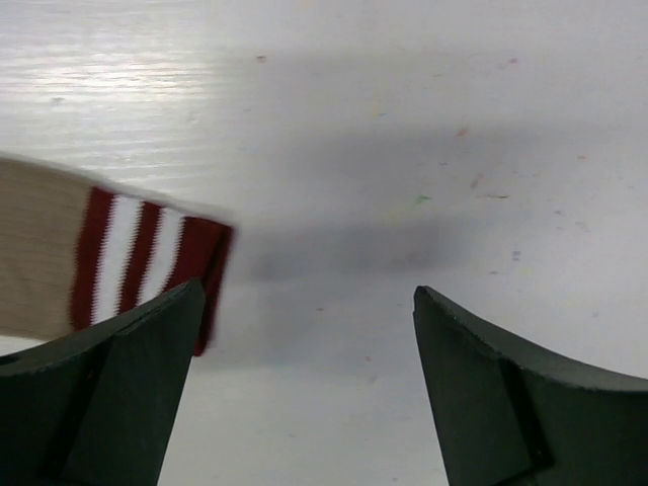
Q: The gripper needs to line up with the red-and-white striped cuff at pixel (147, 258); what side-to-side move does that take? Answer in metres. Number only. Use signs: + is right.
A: -0.079
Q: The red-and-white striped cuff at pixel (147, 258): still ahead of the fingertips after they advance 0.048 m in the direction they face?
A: No
